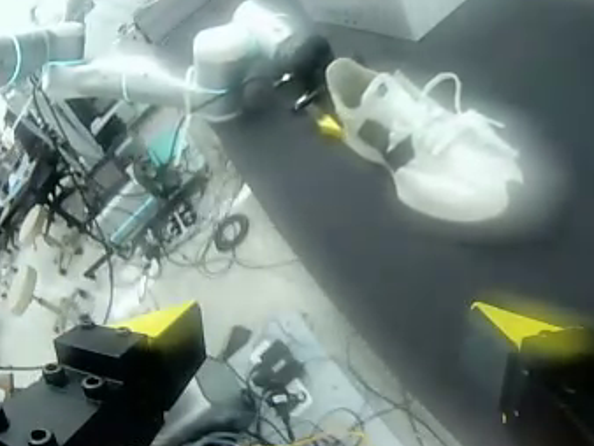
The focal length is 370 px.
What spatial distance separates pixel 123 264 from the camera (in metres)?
2.100

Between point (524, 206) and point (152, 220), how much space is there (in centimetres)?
201.1

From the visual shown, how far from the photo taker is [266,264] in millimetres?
1545

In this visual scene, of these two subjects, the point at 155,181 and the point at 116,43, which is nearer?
the point at 155,181

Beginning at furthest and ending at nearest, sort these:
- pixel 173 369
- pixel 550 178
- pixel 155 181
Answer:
pixel 155 181 → pixel 550 178 → pixel 173 369

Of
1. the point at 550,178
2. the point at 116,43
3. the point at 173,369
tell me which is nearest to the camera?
the point at 173,369

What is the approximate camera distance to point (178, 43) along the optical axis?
137.1 centimetres

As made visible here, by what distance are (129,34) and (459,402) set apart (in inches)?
177.17

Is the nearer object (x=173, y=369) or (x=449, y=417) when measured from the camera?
(x=173, y=369)

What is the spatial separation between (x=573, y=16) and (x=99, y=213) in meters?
2.181

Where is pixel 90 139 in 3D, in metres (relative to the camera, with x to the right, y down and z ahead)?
(-1.288, -0.466, 1.998)

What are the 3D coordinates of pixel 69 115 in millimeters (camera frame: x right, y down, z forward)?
(-1405, -595, 1883)

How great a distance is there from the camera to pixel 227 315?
4.889 ft

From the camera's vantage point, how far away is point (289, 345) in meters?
1.151

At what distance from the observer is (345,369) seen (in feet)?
3.391

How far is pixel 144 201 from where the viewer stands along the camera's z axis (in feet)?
6.430

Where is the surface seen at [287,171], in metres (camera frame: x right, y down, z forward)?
(-0.015, -0.079, 0.566)

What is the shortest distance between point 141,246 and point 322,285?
185.6 cm

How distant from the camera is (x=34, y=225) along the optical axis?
7.402ft

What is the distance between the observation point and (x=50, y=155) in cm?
203.4

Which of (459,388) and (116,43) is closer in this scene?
(459,388)

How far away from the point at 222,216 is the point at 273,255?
446 millimetres

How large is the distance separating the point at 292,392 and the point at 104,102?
3051 millimetres
